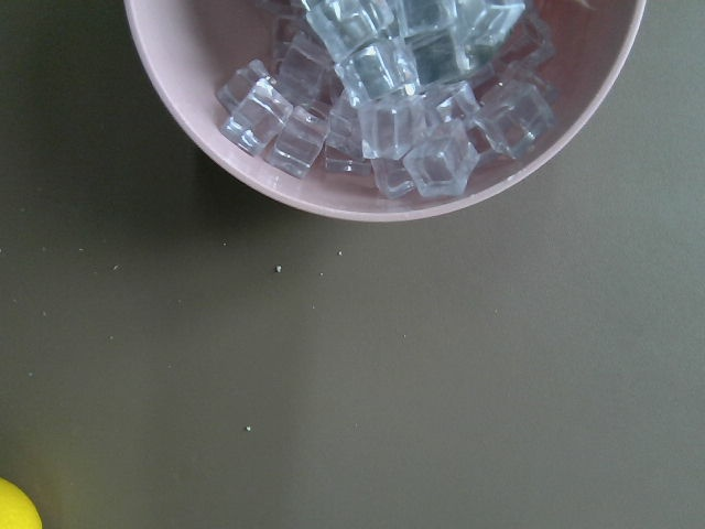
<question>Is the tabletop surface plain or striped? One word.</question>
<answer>Plain</answer>
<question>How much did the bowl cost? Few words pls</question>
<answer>Can't tell from the photo</answer>
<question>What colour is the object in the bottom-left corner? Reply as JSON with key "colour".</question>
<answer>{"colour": "yellow"}</answer>
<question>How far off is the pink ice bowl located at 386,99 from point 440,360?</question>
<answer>About 16.0 centimeters, straight-line.</answer>
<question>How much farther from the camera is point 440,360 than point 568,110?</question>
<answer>10.0 centimeters more distance.</answer>
